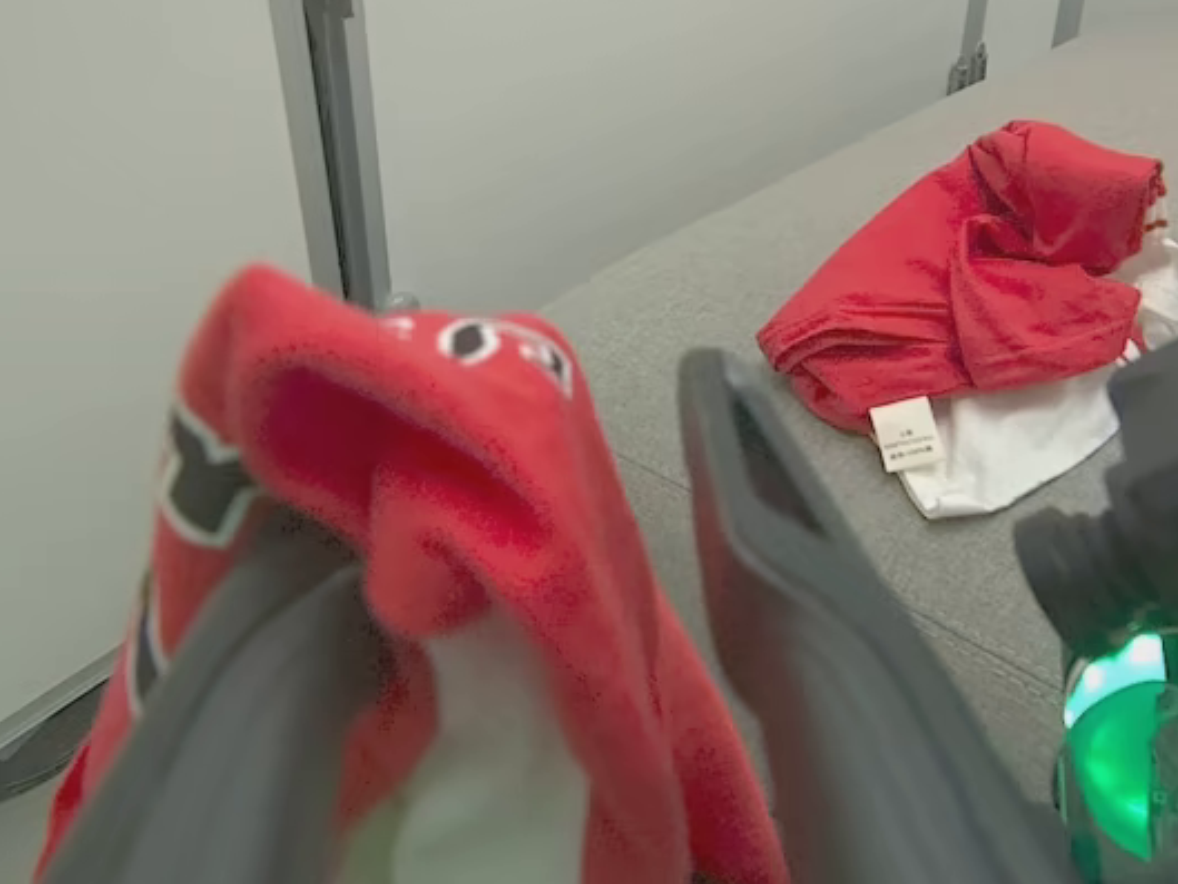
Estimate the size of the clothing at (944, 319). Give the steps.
Real span ≈ 17.8 cm
Edges: (814, 410), (1160, 171)
Apparent span = √((1160 - 814)² + (410 - 171)²) = 421 px
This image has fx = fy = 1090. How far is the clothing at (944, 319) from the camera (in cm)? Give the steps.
Distance from the camera = focal length · real span / apparent span = 1090 · 17.8 / 421 = 46.1 cm
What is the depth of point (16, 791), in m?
0.748
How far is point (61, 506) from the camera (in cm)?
69.5
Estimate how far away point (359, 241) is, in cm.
83.4
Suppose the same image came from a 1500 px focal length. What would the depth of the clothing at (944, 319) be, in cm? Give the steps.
Distance from the camera = focal length · real span / apparent span = 1500 · 17.8 / 421 = 63.4 cm
